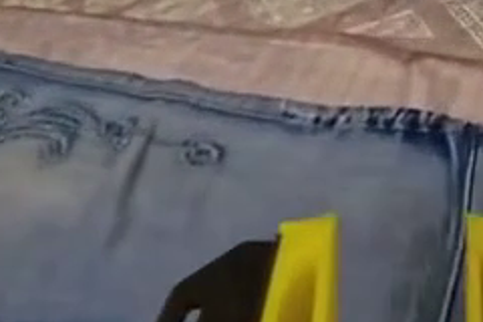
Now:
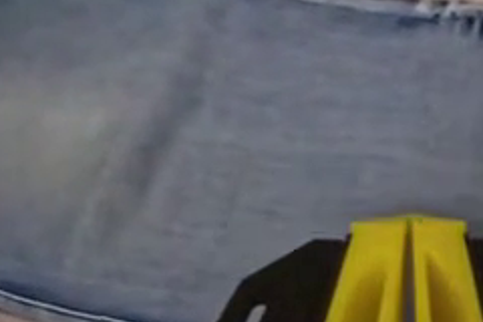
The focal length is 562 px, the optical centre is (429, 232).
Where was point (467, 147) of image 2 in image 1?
out of view
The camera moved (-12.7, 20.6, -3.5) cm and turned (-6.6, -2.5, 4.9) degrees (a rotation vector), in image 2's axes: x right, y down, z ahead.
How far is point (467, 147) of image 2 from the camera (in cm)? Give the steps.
In image 1: out of view, so can't triangulate
Estimated depth ≈ 23.2 cm
